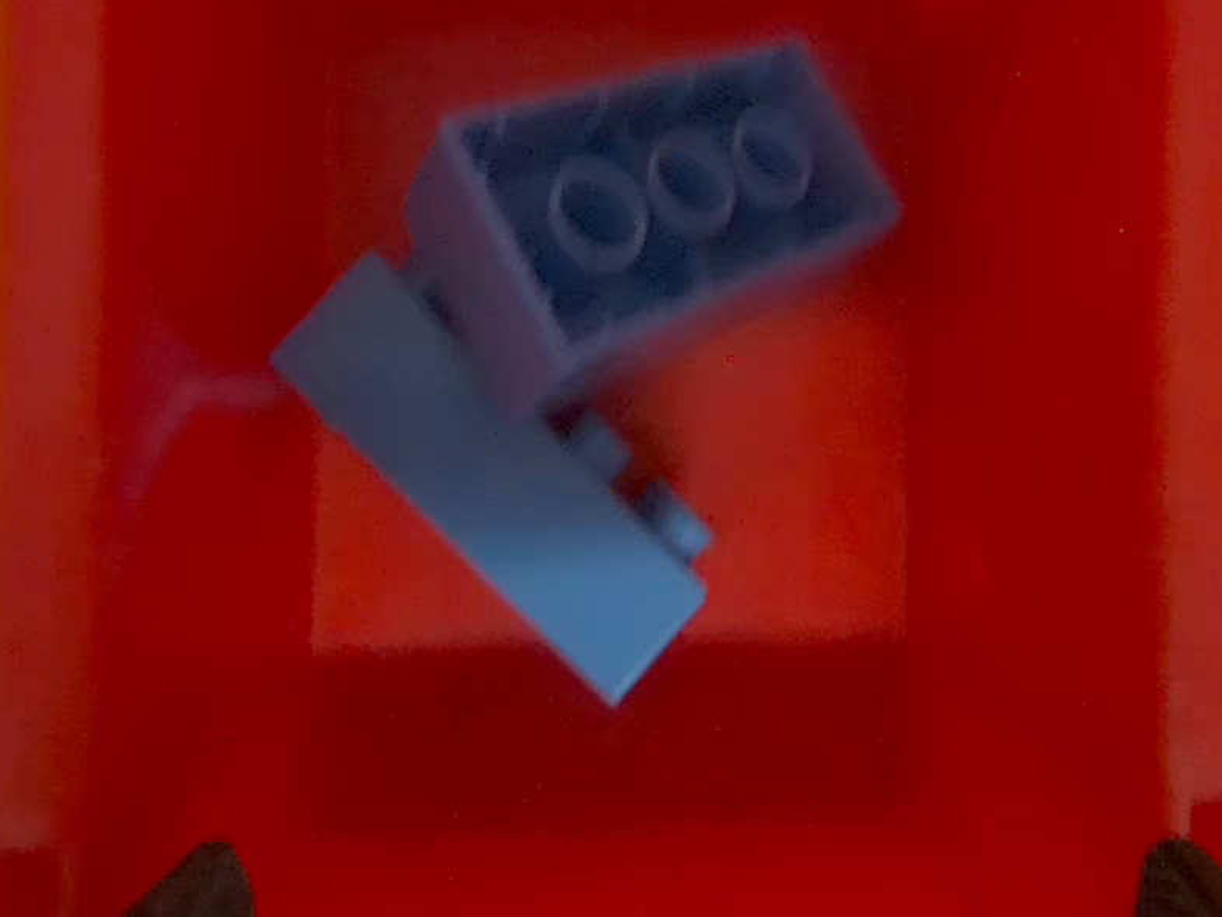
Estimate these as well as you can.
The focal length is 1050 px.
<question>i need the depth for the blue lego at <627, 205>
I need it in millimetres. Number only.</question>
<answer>125</answer>
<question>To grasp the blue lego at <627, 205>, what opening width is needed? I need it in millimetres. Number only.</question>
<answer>30</answer>
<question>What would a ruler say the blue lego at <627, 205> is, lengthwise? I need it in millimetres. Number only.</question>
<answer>56</answer>
